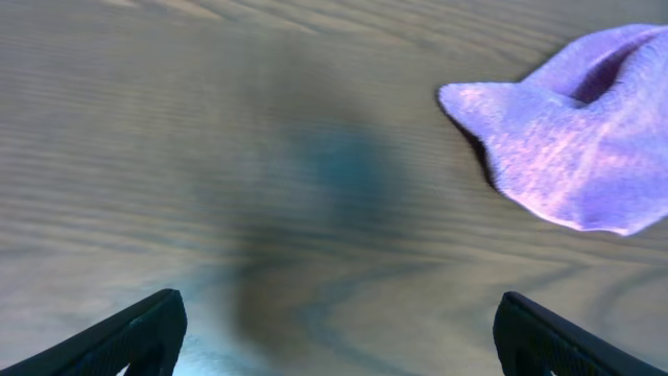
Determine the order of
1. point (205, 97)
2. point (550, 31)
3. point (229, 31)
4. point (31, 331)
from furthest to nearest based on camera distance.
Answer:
1. point (550, 31)
2. point (229, 31)
3. point (205, 97)
4. point (31, 331)

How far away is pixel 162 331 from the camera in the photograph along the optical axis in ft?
0.279

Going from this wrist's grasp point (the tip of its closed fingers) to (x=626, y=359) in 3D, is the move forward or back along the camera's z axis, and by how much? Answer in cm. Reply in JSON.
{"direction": "back", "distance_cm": 3.6}

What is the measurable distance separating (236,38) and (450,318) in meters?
0.254

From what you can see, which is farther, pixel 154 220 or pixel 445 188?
pixel 445 188

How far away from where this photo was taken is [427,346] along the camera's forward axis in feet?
0.704

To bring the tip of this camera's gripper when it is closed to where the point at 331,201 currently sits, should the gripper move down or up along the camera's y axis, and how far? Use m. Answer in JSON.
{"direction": "up", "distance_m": 0.025}

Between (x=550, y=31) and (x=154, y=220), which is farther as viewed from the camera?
(x=550, y=31)

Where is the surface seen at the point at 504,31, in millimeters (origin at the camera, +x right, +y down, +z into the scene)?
(158, -148, 317)

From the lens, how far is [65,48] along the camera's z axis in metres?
0.230

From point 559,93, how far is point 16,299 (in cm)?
41.4

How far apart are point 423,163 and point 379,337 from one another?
127mm

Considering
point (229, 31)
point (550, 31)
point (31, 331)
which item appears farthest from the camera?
point (550, 31)

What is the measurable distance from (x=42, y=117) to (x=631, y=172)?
432 millimetres

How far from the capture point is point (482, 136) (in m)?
0.258

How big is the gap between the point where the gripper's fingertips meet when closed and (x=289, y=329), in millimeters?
122

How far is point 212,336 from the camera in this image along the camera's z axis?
0.193m

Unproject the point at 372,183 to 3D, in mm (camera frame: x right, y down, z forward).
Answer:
(25, -4, 242)

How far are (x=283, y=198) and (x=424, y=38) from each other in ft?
0.626

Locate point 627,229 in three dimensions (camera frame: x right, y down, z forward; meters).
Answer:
(0.214, 0.030, 0.247)

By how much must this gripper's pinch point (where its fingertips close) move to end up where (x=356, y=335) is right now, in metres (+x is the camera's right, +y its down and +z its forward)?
(0.013, 0.057, 0.113)

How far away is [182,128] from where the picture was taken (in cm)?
22.8

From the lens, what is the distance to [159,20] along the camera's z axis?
0.822 ft

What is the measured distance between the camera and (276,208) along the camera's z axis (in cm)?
22.4

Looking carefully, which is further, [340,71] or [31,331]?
[340,71]

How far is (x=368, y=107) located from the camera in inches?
10.30

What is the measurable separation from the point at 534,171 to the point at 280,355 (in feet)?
0.710
